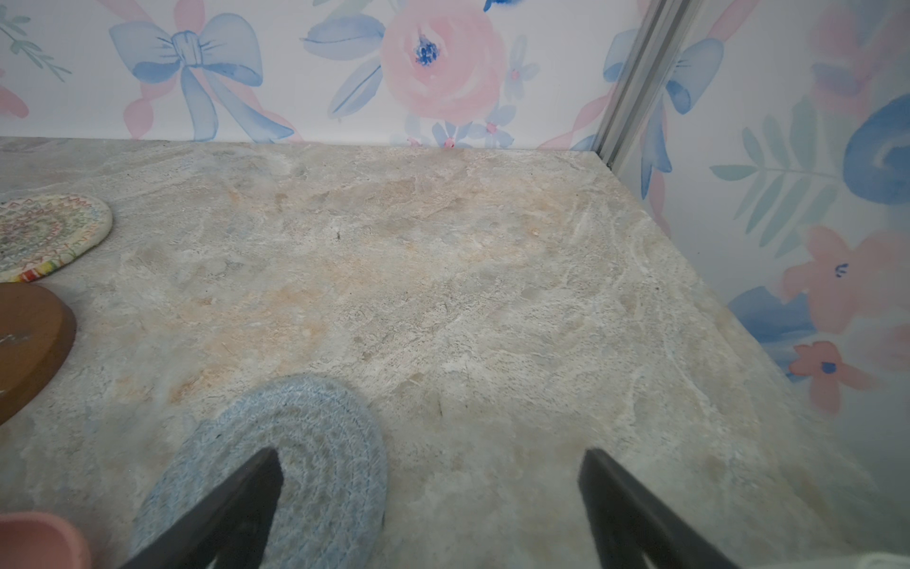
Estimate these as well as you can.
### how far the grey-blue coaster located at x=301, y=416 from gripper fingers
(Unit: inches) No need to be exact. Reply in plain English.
approx 4 inches

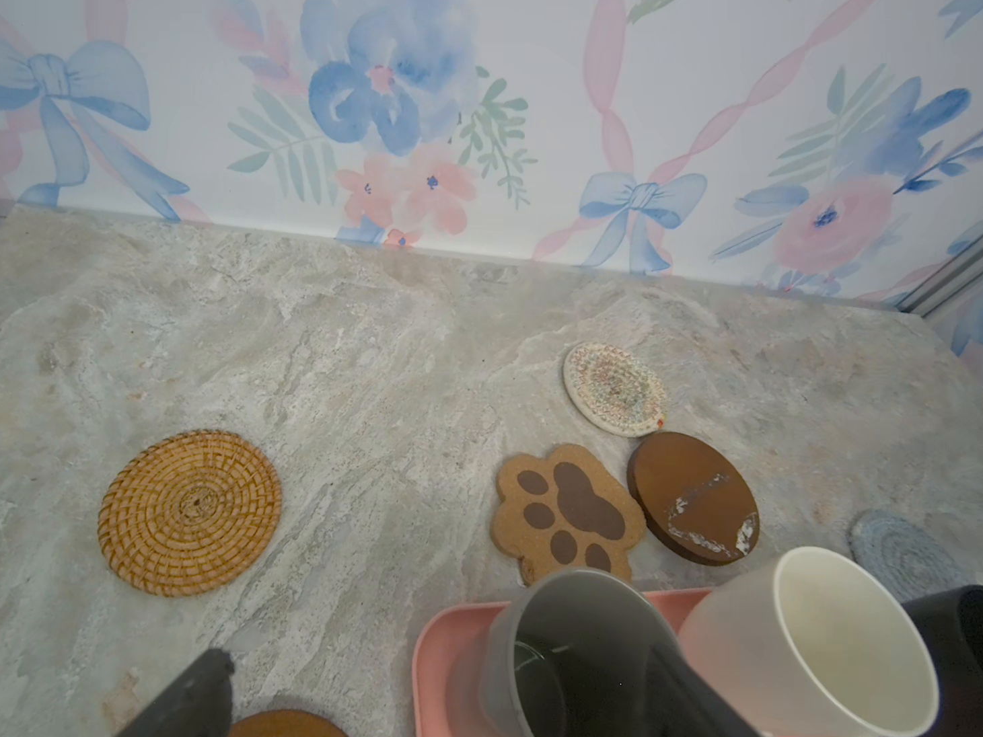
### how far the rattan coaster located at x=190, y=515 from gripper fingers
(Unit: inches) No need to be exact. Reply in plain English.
approx 10 inches

